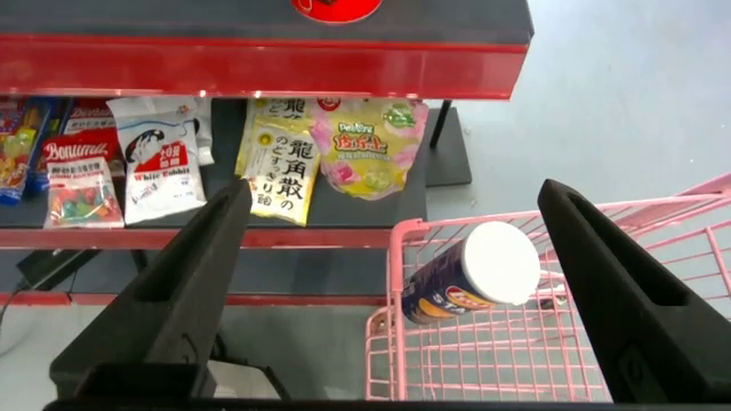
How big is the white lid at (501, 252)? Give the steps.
Real size ≈ 6.4 cm
Edges: (496, 302), (505, 223)
Size in the image = √((505 - 496)² + (302 - 223)²) = 80 px
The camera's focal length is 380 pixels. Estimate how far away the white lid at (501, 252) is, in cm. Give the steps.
Distance = focal length · real size / size in the image = 380 · 6.4 / 80 = 30.4 cm
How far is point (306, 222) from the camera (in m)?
0.634
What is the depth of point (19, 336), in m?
1.073
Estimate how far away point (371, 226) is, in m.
0.630
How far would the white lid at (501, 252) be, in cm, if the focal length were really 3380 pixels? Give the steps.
Distance = focal length · real size / size in the image = 3380 · 6.4 / 80 = 270.4 cm
